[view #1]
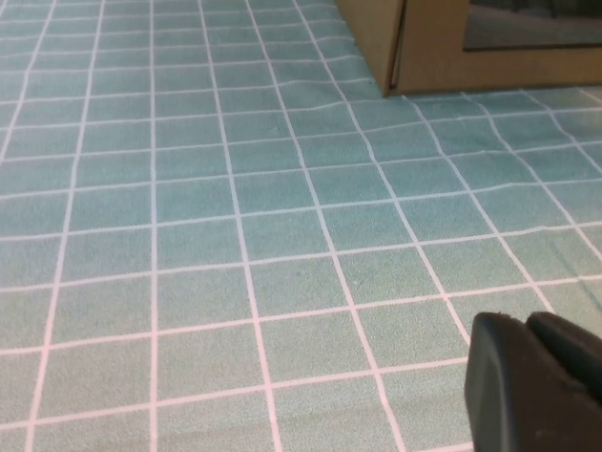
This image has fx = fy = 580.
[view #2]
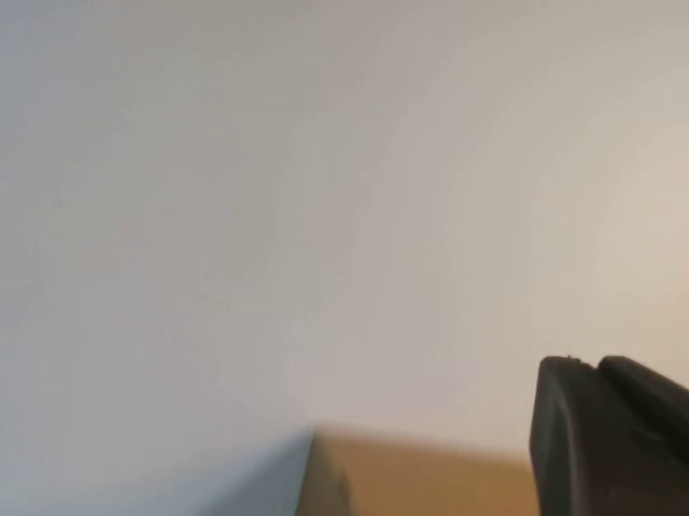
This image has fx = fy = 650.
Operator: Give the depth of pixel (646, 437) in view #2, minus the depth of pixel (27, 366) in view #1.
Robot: -15.2 centimeters.
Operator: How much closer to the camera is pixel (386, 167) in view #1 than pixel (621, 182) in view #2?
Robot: 31.1 centimeters.
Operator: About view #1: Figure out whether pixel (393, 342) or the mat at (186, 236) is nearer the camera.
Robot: Pixel (393, 342).
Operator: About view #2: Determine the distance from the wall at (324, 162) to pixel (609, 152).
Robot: 28.7 centimeters.
